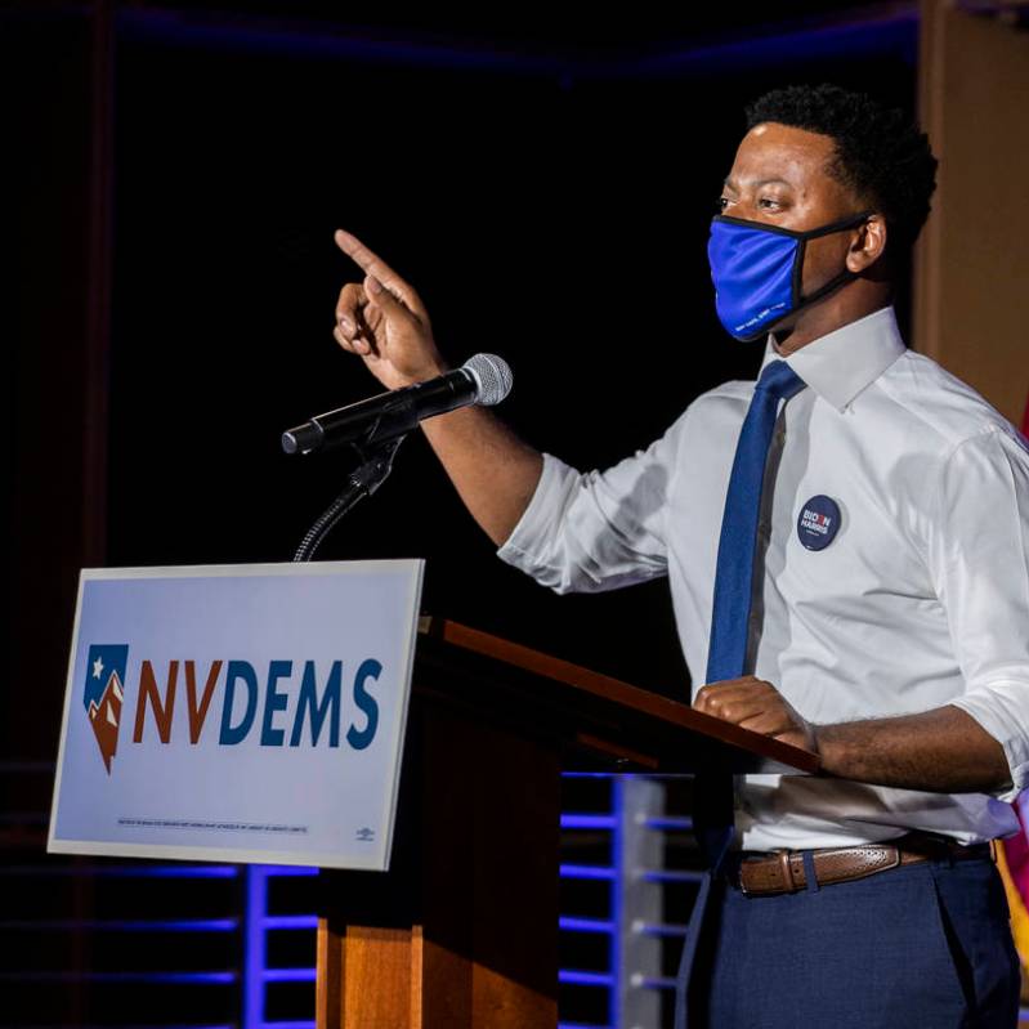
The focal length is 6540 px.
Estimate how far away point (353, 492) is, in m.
6.150
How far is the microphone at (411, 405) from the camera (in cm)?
618.6
